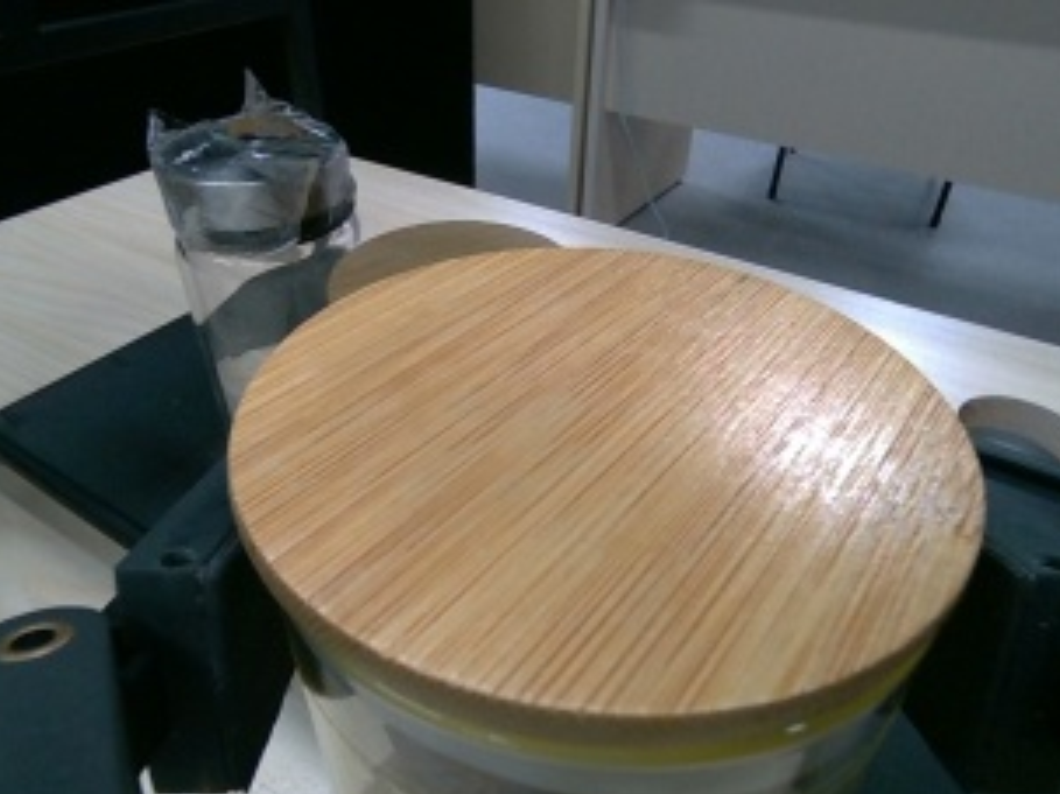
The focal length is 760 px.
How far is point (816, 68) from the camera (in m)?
1.41
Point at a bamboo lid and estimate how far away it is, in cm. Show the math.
Pixel: (606, 473)
Endpoints: (231, 485), (982, 520)
Apparent size = sqrt((982 - 231)^2 + (520 - 485)^2) = 752 px
Real size: about 5.4 cm
Depth = focal length * real size / apparent size = 760 * 5.4 / 752 = 5.5 cm
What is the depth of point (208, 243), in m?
0.22
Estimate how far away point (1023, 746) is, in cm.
6.9
